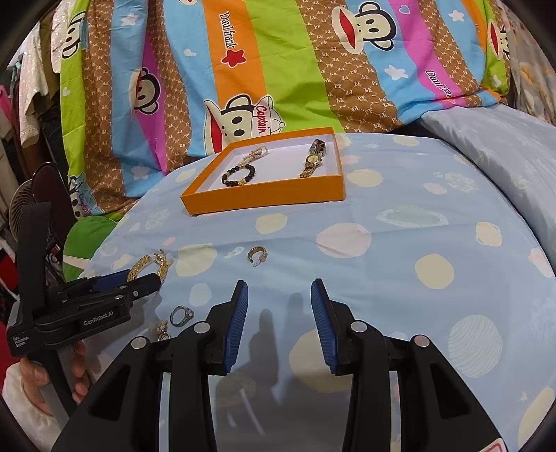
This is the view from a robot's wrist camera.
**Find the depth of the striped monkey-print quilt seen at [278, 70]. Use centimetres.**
The depth is 44 cm.

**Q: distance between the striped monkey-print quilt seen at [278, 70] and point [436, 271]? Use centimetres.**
The distance is about 56 cm.

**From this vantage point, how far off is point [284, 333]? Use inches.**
Depth: 5 in.

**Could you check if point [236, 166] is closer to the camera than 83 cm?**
yes

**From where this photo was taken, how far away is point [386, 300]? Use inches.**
I'd say 5 in.

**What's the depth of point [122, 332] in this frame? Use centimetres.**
Point [122, 332] sits about 16 cm away.

